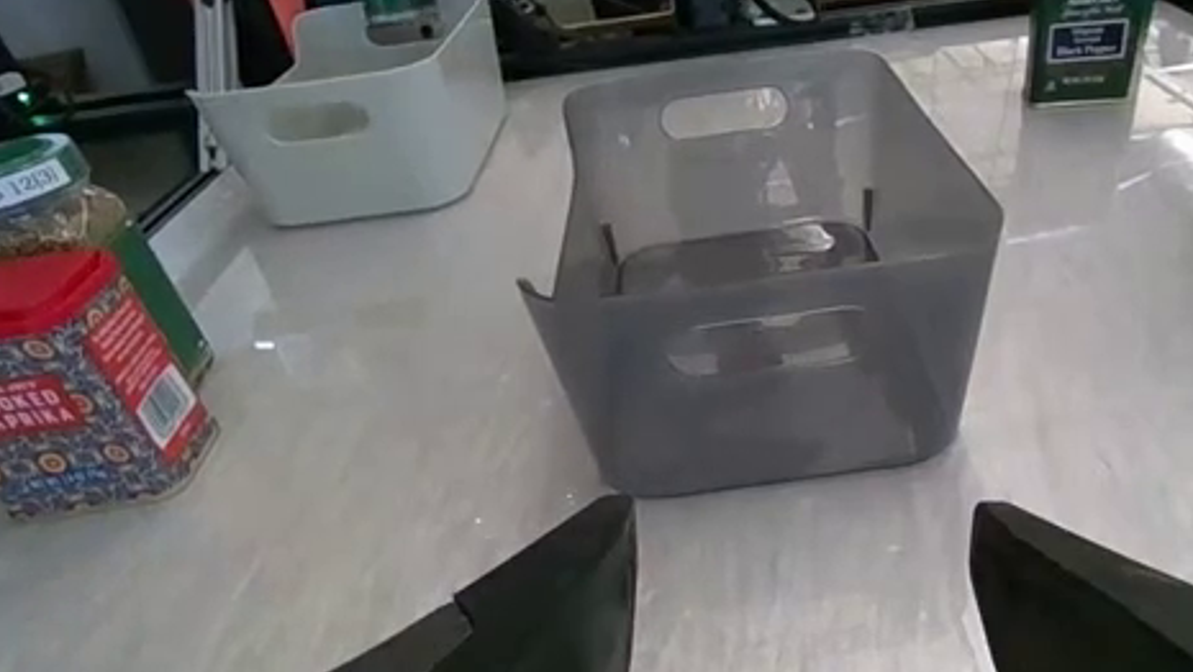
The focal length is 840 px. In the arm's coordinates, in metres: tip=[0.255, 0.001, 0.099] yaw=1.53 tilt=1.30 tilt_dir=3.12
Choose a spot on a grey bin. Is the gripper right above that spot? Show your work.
Grey bin: pixel (760, 285)
Where the gripper would land: below the image
Offset right in the image ≈ -0.003 m
Offset up in the image ≈ 0.122 m
Image right, in the arm's axes = (cos(yaw), sin(yaw)) = (cos(1.53), sin(1.53)) = (0.041, 0.999)
Image up, in the arm's axes = (-sin(yaw), cos(yaw)) = (-0.999, 0.041)
Move = offset right × image right + offset up × image up = -0.003 × (0.041, 0.999) + 0.122 × (-0.999, 0.041) = (-0.122, 0.002) m
Target = tip + move = (0.255, 0.001) + (-0.122, 0.002) = (0.133, 0.003) m
Length of the move = √((-0.122)² + 0.002²) = 0.122 m
Lined up (within 0.02 m)? 0.122 ≥ 0.02, so no
